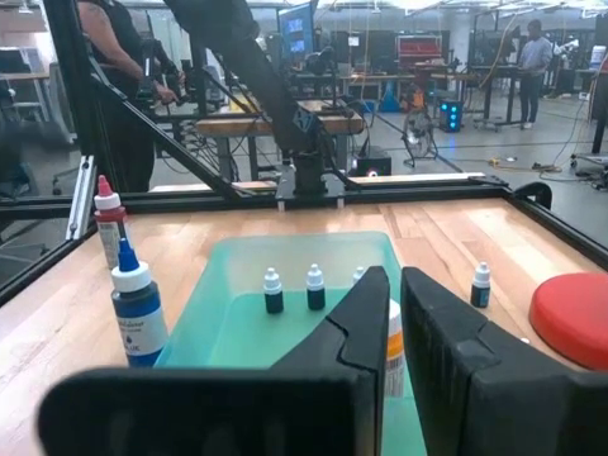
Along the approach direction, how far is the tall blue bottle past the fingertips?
Estimated 152 millimetres.

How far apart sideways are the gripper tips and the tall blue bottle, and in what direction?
Maybe 163 millimetres left.

